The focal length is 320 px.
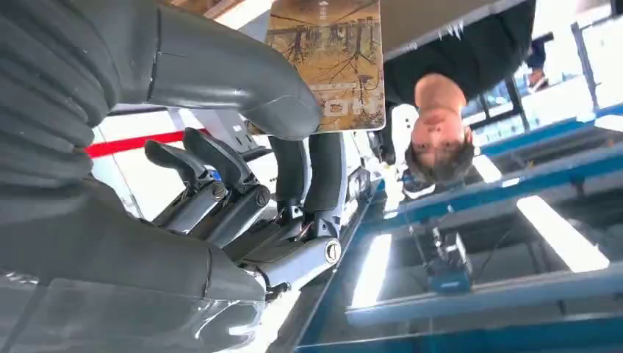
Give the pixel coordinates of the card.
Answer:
(328, 63)

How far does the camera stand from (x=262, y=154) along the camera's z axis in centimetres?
178.7

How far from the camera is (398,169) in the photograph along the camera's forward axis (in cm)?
243.8
